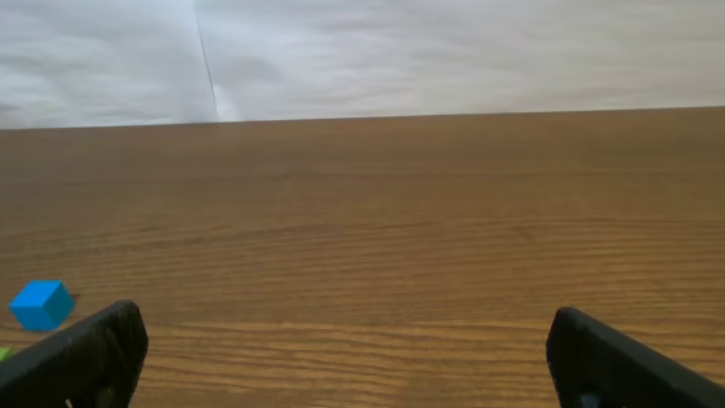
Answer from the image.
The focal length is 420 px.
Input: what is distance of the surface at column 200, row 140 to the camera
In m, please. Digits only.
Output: 0.58
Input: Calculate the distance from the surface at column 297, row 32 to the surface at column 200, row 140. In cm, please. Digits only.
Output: 20
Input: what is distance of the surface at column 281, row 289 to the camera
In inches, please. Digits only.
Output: 14
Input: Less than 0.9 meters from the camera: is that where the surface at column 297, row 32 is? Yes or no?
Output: yes
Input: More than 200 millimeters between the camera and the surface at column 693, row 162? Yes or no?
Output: yes
